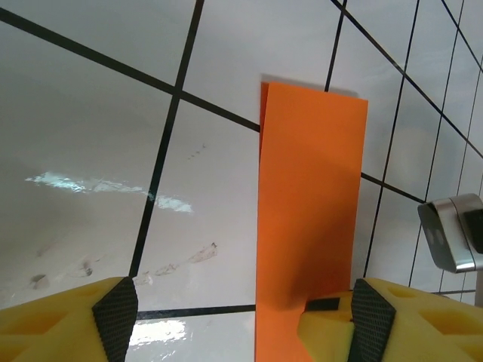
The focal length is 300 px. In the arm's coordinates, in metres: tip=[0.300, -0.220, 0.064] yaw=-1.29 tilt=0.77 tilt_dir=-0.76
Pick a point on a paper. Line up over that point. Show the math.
Paper: at (310, 195)
Spot straight below the gripper: (165, 248)
Gap right in the picture ~ 0.101 m
Gap up in the picture ~ 0.015 m
Picture right, in the arm's axes = (cos(yaw), sin(yaw)) = (cos(-1.29), sin(-1.29)) = (0.277, -0.961)
Picture up, in the arm's axes = (-sin(yaw), cos(yaw)) = (0.961, 0.277)
Move = gap right * picture right + gap up * picture up = 0.101 * (0.277, -0.961) + 0.015 * (0.961, 0.277) = (0.042, -0.093) m
New position = tip + move = (0.300, -0.220) + (0.042, -0.093) = (0.342, -0.313) m
Length of the move = sqrt(0.042**2 + (-0.093)**2) = 0.102 m
Lined up already (within 0.02 m)? 0.102 >= 0.02, so no
